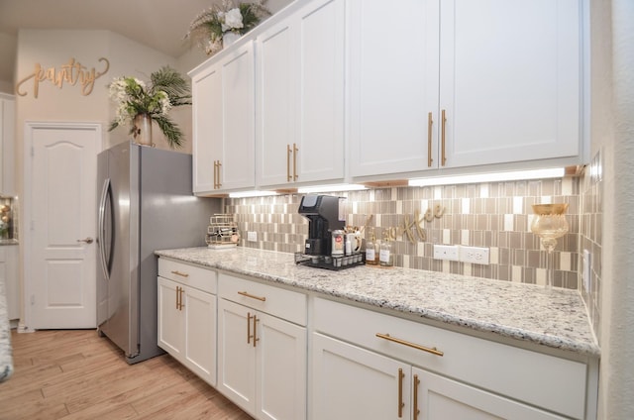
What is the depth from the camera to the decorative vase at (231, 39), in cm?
233.8
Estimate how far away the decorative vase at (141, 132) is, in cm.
274.6
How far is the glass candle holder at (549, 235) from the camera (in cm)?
117.5
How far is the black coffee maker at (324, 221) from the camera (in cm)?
175.7
